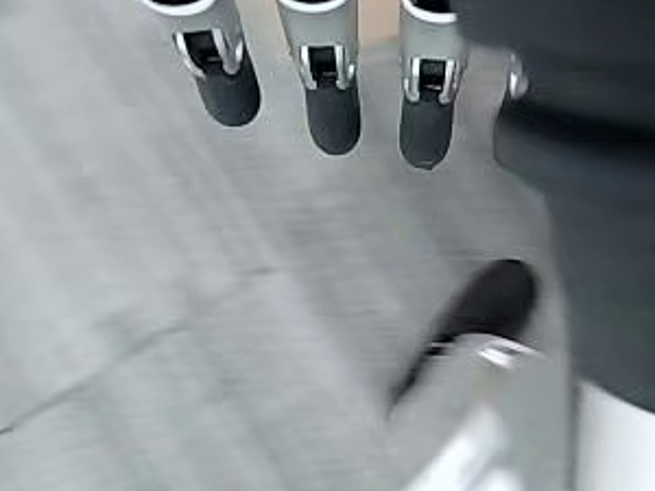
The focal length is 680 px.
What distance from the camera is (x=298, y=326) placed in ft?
1.93

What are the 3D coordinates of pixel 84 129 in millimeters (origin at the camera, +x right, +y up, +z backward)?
(-219, 102, -655)

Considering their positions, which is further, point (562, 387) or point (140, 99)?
point (140, 99)

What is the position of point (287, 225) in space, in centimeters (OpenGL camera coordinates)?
(-3.5, 1.6, -61.3)

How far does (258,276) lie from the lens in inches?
23.76

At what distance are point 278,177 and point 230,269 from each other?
0.305 feet

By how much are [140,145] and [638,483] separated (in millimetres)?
612

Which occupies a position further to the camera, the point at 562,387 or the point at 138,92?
the point at 138,92

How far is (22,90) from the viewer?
67.1cm

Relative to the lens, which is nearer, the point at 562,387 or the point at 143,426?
the point at 562,387

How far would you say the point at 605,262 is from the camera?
0.07 meters

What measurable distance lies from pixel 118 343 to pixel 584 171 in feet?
1.90

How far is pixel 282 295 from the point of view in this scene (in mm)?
597

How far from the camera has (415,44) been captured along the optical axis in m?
0.16

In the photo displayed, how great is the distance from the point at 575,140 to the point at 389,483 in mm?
525

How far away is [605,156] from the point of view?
0.210 ft

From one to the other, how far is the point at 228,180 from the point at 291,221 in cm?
6.9

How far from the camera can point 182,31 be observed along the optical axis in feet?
0.50

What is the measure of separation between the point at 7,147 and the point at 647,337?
0.68 meters

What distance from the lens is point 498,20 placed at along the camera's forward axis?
0.07 meters

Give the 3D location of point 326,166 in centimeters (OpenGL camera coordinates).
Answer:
(0.0, 6.9, -62.4)
